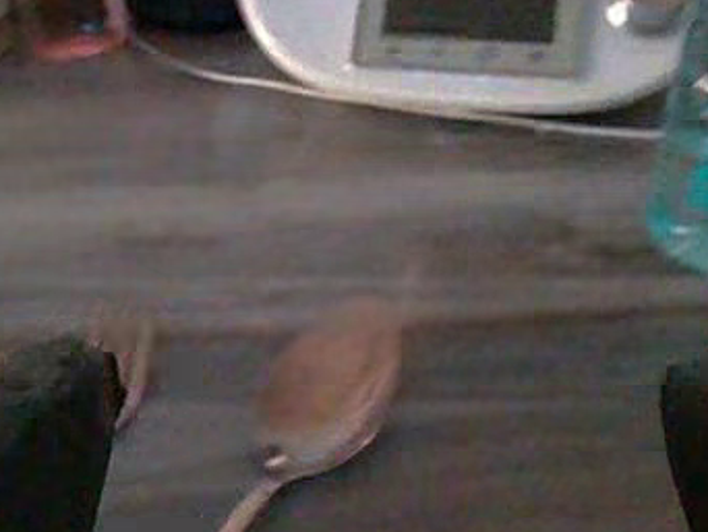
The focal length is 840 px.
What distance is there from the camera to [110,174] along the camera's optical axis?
41.3 centimetres

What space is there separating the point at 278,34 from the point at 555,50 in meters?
0.15

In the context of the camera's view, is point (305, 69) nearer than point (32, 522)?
No

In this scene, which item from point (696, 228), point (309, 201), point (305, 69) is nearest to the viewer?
point (696, 228)

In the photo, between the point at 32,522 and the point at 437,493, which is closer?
the point at 32,522

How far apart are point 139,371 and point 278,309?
0.186ft

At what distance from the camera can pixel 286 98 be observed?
0.50 metres

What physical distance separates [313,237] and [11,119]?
0.760 ft

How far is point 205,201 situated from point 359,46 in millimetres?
132

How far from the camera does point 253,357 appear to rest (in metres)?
0.28

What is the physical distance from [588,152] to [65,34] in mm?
369

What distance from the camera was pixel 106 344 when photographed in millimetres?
284

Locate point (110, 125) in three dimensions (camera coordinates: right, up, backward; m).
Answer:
(-0.136, 0.078, -0.471)

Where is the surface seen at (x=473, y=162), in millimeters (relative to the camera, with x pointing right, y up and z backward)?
(58, 50, -417)

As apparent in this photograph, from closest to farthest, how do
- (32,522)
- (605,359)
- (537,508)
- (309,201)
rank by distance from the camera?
(32,522), (537,508), (605,359), (309,201)

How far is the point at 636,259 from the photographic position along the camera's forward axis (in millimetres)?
332

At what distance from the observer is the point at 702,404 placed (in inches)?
3.59

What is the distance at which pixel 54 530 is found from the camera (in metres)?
0.08

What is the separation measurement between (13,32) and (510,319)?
0.45 metres

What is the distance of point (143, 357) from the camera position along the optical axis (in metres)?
0.28

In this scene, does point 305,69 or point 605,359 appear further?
point 305,69

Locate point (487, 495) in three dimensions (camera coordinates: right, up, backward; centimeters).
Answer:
(3.6, -6.2, -22.2)

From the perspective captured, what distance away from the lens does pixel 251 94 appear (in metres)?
0.51
